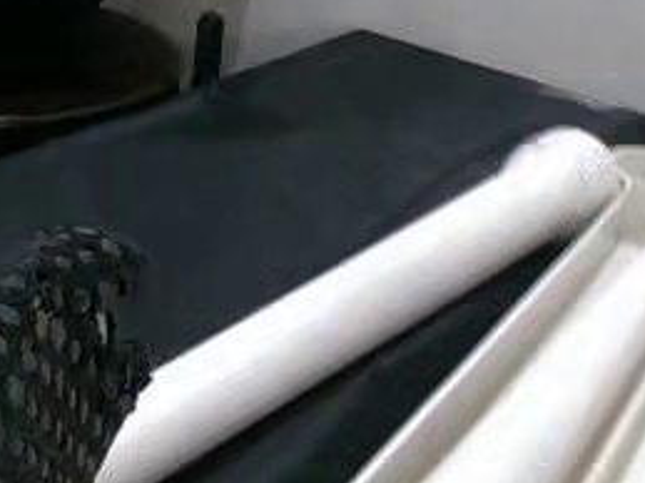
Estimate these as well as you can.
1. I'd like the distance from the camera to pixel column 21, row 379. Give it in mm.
The depth is 77mm.
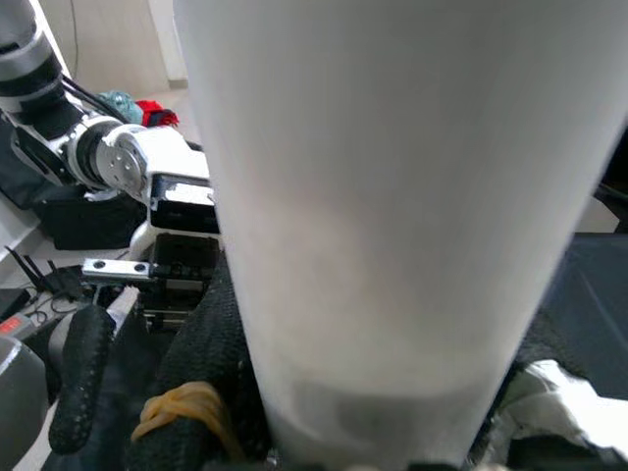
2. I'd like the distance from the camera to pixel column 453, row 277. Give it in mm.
The depth is 49mm.
